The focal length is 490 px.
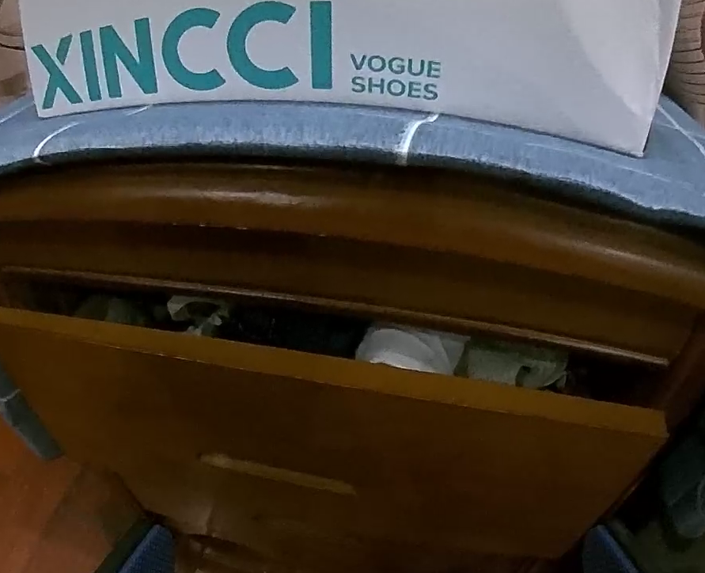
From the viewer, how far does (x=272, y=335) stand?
0.901 ft

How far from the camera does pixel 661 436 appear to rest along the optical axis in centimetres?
17.1

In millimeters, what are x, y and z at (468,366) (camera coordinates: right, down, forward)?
(64, 43, 260)

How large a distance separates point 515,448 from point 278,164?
5.90 inches

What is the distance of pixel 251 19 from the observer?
0.538 ft

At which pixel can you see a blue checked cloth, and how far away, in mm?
(304,146), 123 mm

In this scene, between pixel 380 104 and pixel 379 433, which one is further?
pixel 379 433

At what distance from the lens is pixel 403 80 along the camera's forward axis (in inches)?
6.59

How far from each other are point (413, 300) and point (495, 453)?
7.7 cm

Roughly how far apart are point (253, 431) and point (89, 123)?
0.529 ft

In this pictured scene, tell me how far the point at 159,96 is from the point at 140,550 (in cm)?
18.0

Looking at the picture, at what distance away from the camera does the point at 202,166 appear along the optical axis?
0.508ft

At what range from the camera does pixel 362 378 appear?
0.20 meters

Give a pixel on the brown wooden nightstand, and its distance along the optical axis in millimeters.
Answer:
[351, 217], 148 millimeters

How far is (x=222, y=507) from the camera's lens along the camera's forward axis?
12.15 inches

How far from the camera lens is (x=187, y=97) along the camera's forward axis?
0.626 feet

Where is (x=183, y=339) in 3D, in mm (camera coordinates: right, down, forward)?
(-77, 22, 213)

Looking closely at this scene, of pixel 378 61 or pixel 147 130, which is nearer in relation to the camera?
pixel 147 130

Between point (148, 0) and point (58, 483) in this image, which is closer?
point (148, 0)
